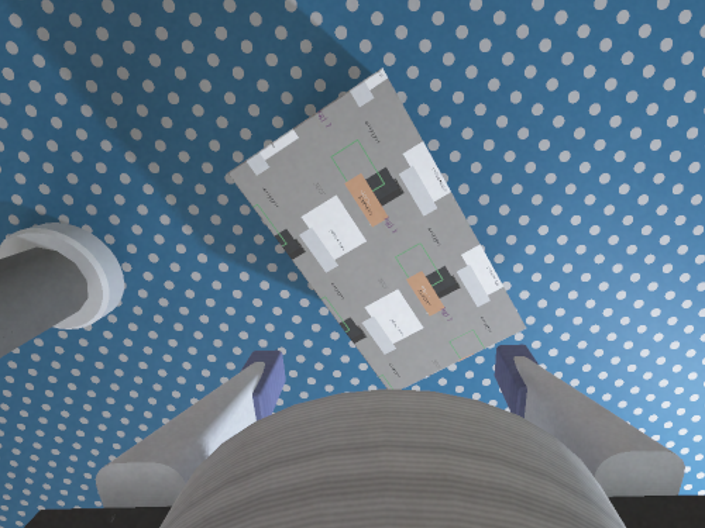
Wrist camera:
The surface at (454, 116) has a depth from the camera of 25cm.
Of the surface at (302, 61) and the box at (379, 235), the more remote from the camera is the surface at (302, 61).
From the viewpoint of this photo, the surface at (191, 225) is 31cm away.
